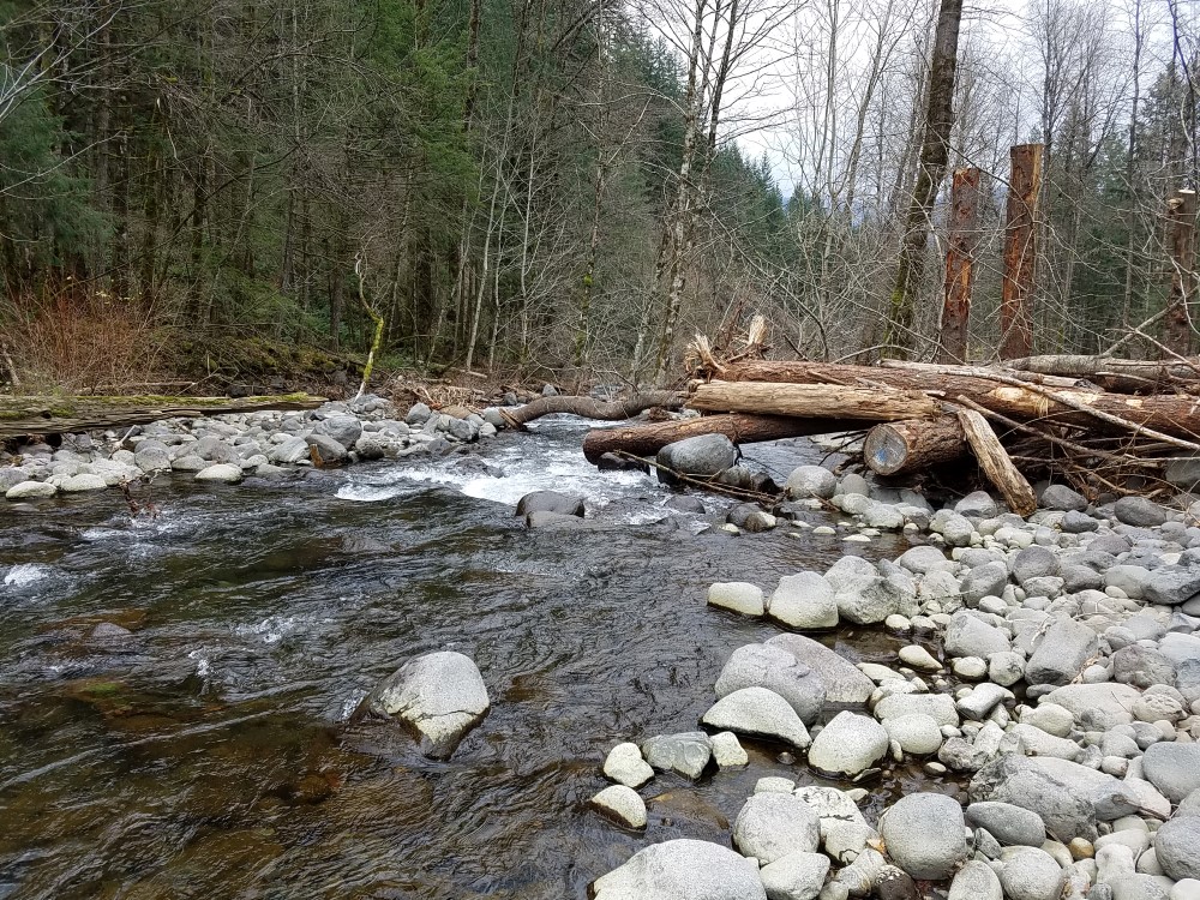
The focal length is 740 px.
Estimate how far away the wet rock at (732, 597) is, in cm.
470.7
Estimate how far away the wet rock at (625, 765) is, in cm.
302.0
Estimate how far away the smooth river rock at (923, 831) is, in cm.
244.5
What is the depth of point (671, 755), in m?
3.076
